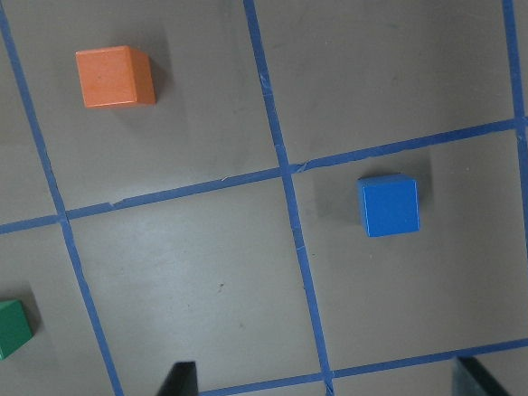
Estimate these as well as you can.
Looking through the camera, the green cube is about 459 millimetres away.
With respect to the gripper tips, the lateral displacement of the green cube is 316 millimetres to the left.
